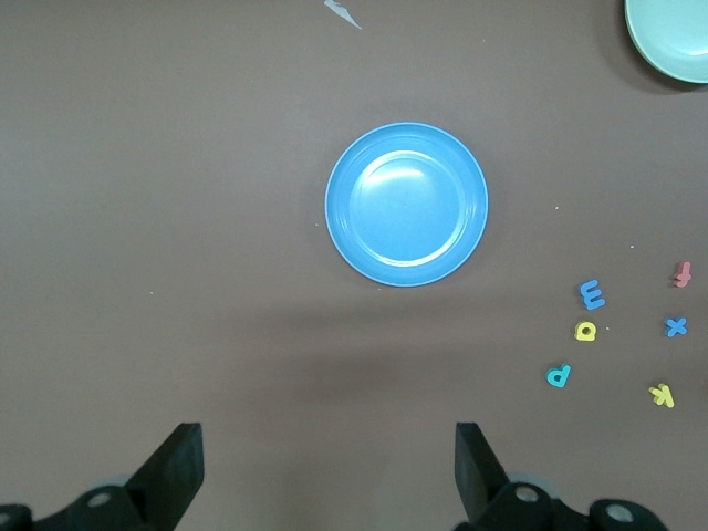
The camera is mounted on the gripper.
Q1. What depth would a depth sensor at the camera report for point column 396, row 331?
A1. 56.8 cm

Q2. distance from camera to point column 7, row 180?
A2. 54.9 cm

Q3. What distance separates point column 51, row 124 from the camera?
A3. 53.8 cm

Q4. Find the depth of point column 96, row 313.
A4. 57.3 cm

Q5. What's the range from the camera to point column 446, row 29?
A5. 51.2 cm

Q6. Need depth of point column 29, row 360 from the camera.
A6. 58.5 cm

Q7. Using depth, how far is point column 51, row 124 from point column 7, row 180?
A7. 9.6 cm

